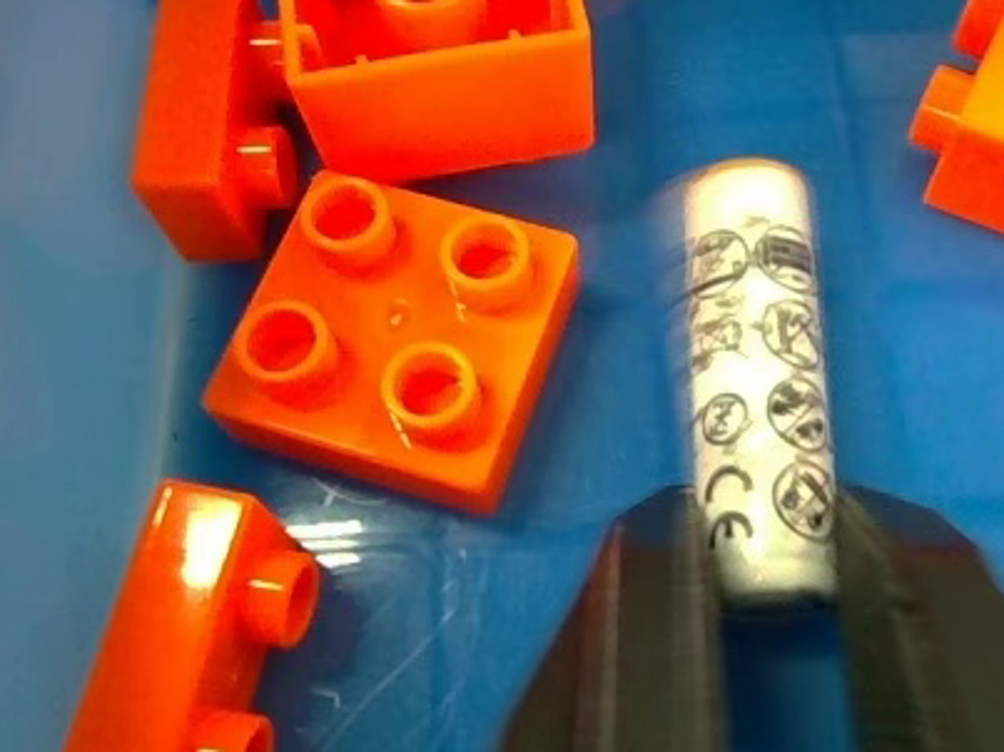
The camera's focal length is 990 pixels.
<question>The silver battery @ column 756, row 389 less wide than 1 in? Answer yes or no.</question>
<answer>yes</answer>
